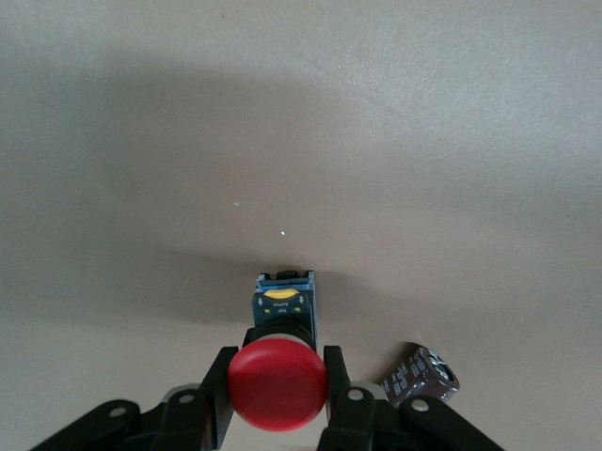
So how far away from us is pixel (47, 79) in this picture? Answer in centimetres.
16.3 centimetres.
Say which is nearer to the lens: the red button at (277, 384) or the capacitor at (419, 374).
The red button.
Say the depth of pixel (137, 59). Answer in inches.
6.4 inches.
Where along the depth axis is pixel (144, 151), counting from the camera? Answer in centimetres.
17.6 centimetres.
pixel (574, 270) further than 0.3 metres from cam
No.
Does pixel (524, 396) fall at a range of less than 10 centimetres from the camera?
No.
